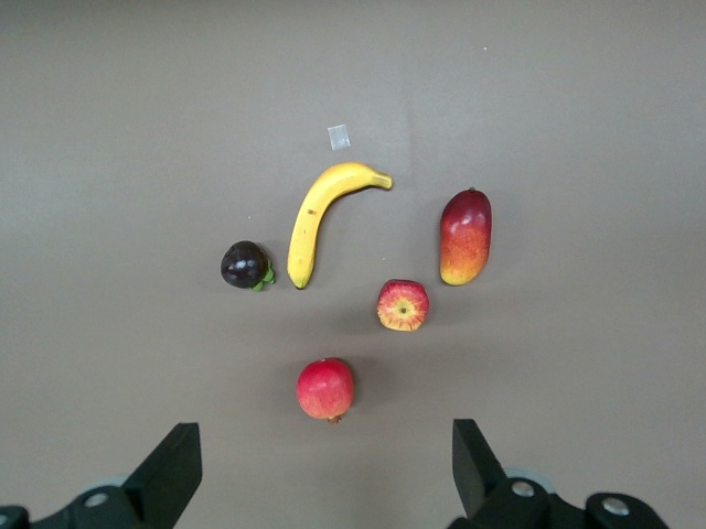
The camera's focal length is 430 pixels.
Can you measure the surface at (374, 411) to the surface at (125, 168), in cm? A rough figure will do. Roughly 49 cm in a straight line.
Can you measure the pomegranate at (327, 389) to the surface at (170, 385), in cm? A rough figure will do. Roughly 25 cm in a straight line.
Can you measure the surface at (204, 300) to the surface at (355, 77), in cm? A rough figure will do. Roughly 37 cm in a straight line.
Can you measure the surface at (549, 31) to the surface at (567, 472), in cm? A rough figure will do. Roughly 59 cm in a straight line.
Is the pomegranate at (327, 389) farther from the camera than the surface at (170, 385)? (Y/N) N
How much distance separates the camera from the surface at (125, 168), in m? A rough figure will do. About 0.59 m from the camera.
